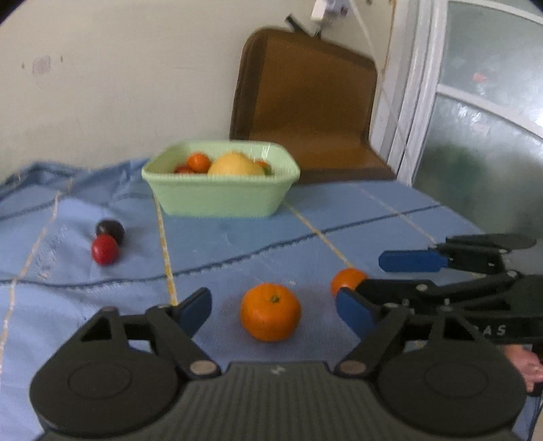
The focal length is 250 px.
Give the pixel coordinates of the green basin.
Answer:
[217, 200]

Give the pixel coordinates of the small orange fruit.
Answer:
(346, 280)

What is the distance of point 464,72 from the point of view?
36.4 centimetres

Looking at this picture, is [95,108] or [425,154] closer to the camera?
[95,108]

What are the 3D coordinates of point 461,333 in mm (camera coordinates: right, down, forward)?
(68, 37, 70)

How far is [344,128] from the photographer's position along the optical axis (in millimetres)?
544

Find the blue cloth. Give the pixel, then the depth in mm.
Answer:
(238, 244), 232 mm

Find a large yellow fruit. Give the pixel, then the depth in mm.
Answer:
(236, 165), 252 mm

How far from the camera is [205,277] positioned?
0.621 ft

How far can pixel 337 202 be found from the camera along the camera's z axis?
0.35 meters

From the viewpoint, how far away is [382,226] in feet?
0.99

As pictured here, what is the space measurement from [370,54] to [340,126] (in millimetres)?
219

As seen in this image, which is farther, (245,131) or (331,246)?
(245,131)

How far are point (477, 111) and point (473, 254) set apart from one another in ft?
1.49

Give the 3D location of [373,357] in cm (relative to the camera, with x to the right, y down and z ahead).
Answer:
(2.8, 3.6, 6.3)

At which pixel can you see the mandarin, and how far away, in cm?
[270, 312], 13.9 cm

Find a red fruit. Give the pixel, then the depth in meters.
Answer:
[105, 250], 0.174 meters

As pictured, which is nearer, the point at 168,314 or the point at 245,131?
the point at 168,314

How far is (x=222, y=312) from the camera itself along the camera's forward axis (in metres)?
0.16

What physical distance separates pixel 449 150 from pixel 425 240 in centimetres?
34.5

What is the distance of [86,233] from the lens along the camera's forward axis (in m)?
0.21

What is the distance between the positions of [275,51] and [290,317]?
423mm

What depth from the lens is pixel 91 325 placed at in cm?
6.9
